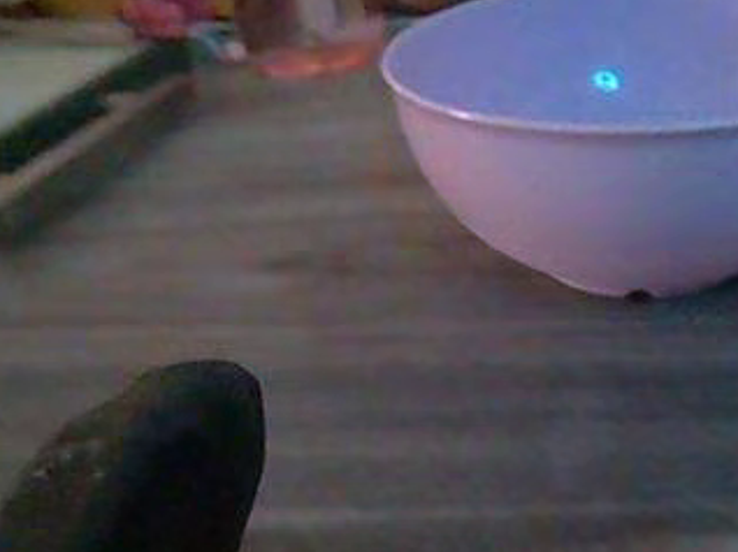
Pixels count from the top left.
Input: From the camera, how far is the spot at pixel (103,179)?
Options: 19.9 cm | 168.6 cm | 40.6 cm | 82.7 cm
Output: 40.6 cm
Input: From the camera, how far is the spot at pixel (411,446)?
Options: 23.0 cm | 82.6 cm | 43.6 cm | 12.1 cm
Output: 23.0 cm
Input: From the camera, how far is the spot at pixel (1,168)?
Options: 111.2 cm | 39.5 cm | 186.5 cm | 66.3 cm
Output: 39.5 cm
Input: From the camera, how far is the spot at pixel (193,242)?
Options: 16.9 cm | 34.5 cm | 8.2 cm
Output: 34.5 cm
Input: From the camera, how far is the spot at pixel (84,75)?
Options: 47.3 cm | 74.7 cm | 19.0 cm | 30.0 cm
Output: 47.3 cm
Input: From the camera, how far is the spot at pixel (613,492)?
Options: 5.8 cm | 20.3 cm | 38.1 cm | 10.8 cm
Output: 20.3 cm
